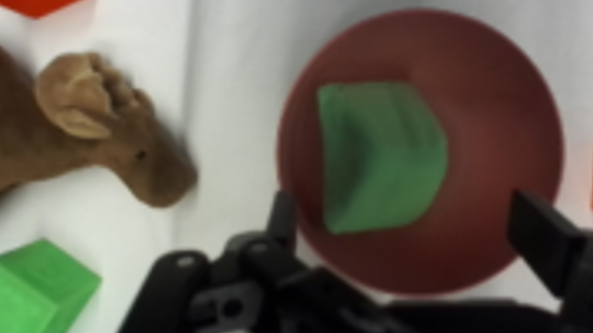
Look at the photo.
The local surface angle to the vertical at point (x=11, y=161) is 70°.
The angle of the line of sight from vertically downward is 7°.
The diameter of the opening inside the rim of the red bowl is 16.9 centimetres.
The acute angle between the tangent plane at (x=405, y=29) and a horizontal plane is 71°.
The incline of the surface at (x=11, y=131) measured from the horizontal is 15°.
